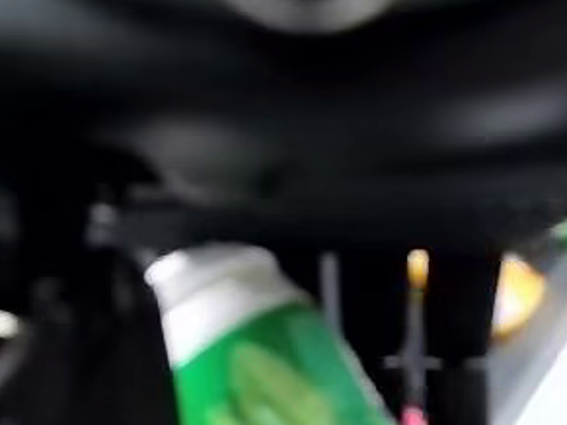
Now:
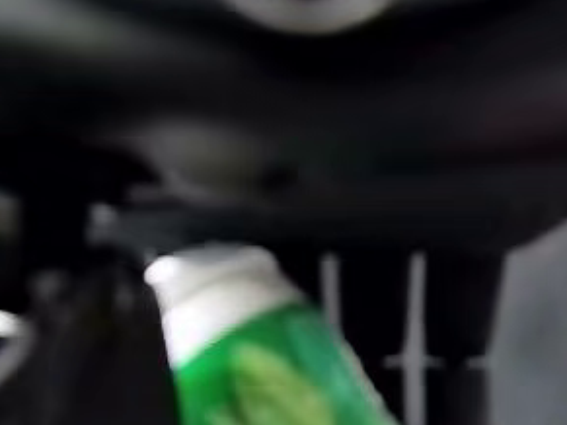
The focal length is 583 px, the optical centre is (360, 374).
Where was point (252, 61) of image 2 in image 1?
on the gripper
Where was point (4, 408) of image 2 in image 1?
on the gripper
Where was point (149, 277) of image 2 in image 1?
on the gripper
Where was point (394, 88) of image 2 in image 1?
on the gripper
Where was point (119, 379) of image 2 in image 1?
on the gripper
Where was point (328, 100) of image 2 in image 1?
on the gripper
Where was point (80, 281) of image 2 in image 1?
on the gripper
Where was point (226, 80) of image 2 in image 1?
on the gripper
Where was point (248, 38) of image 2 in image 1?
on the gripper
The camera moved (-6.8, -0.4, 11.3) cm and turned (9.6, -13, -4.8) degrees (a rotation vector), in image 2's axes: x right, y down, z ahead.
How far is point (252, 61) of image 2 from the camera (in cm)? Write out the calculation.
Match in image 1: it moves with the camera, so can't triangulate
Depth by eye ≈ 4.9 cm
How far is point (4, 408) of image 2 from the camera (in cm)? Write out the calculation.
Match in image 1: it moves with the camera, so can't triangulate
Depth by eye ≈ 5.2 cm
